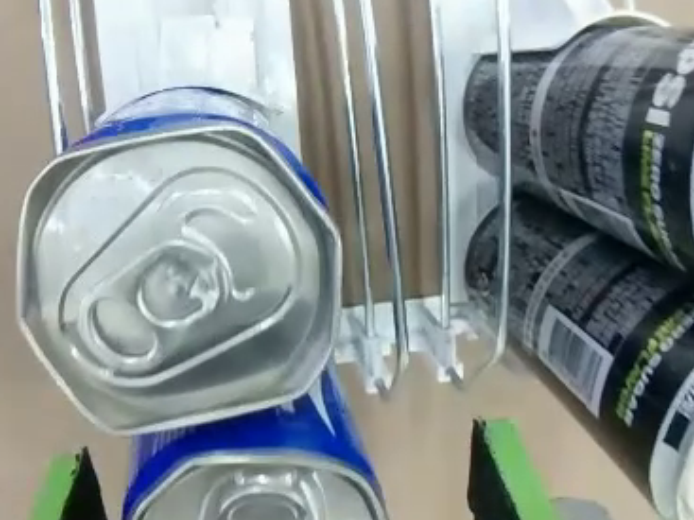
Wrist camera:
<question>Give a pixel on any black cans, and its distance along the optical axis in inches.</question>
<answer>(x=679, y=154), 4.8 inches</answer>
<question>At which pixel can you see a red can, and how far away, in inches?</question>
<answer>I don't see a red can.</answer>
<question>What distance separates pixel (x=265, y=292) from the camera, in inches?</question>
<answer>4.1 inches</answer>
